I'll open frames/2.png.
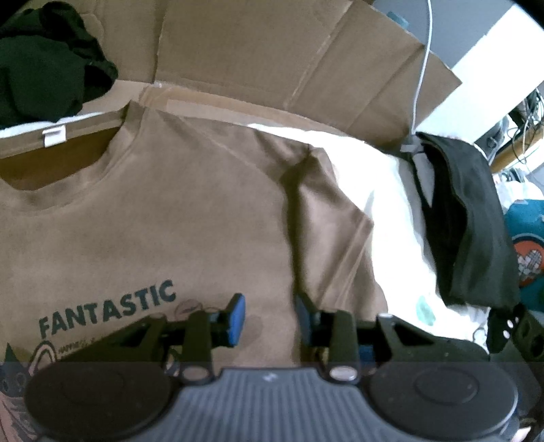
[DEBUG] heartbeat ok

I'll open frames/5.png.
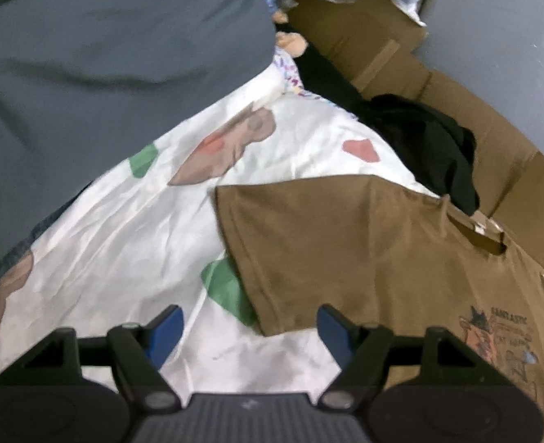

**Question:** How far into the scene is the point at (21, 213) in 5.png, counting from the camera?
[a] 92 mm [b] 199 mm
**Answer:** b

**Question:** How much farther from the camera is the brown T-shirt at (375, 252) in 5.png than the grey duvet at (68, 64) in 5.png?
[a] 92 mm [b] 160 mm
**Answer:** b

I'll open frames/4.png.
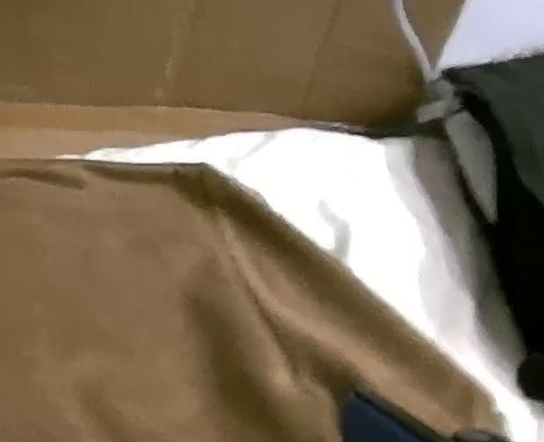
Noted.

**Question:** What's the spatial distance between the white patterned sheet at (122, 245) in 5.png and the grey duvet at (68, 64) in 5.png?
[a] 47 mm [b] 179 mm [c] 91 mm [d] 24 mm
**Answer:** b

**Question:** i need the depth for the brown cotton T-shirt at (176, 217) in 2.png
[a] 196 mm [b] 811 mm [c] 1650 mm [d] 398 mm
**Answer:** a

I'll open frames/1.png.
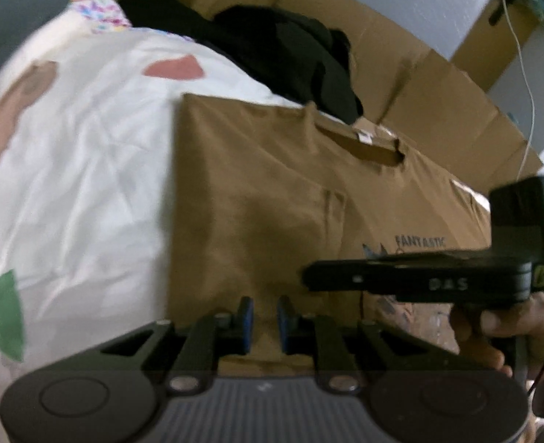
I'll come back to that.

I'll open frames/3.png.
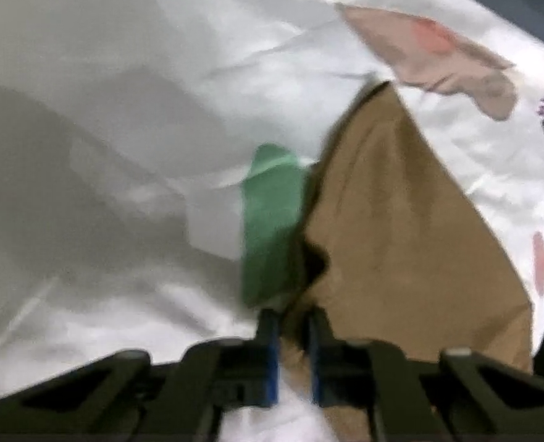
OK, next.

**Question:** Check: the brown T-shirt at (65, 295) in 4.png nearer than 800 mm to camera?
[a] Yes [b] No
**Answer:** a

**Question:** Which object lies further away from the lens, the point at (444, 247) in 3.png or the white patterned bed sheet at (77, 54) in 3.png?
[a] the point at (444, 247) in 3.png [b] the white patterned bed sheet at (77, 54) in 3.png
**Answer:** a

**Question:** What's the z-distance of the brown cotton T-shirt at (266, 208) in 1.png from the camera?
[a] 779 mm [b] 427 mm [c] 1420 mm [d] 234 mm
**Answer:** d

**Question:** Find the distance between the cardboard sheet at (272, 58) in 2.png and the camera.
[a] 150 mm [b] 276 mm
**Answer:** b

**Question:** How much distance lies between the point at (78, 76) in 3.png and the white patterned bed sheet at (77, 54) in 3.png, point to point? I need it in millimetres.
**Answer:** 9 mm

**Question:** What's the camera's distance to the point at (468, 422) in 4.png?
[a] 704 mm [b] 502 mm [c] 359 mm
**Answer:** c

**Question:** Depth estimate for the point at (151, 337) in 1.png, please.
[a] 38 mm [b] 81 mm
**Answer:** b

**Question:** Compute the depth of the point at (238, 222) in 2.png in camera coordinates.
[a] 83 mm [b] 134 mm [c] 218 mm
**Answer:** c

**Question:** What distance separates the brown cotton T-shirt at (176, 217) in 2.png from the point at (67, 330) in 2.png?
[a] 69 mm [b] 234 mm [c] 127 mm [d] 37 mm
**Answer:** c

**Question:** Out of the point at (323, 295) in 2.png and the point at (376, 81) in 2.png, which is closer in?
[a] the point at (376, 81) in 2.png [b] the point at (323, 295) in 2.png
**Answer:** b

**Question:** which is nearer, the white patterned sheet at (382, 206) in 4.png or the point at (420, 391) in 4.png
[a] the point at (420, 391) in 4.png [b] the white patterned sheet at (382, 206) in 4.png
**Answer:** a

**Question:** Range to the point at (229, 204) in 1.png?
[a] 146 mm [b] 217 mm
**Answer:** b

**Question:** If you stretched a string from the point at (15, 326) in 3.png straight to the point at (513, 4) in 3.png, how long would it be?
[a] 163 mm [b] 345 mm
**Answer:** b

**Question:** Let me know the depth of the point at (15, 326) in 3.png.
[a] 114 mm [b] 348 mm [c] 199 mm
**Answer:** a

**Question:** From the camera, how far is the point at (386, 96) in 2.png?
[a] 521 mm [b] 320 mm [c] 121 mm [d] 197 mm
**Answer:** b

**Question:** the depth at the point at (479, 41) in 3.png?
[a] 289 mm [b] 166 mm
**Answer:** a

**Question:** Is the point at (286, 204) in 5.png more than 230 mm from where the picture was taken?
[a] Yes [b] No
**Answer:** a

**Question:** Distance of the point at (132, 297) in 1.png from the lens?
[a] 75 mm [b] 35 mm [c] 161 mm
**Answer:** c

